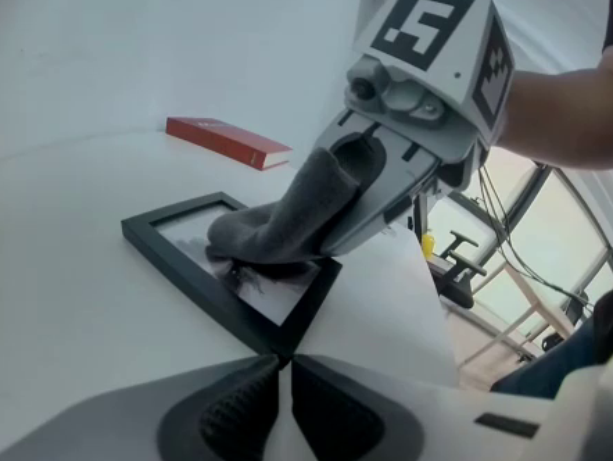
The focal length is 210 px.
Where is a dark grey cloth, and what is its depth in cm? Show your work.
Location: (276, 233)
Opposite edges: (238, 259), (353, 177)
Span in the image = sqrt((353 - 238)**2 + (259 - 177)**2) = 141 px
Actual span ~ 9.2 cm
Distance from the camera = focal length * actual span / span in the image = 210 * 9.2 / 141 = 13.7 cm
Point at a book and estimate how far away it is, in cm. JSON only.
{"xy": [251, 149], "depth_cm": 35.9}
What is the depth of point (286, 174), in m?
0.412
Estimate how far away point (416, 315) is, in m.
0.194
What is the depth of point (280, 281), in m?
0.155
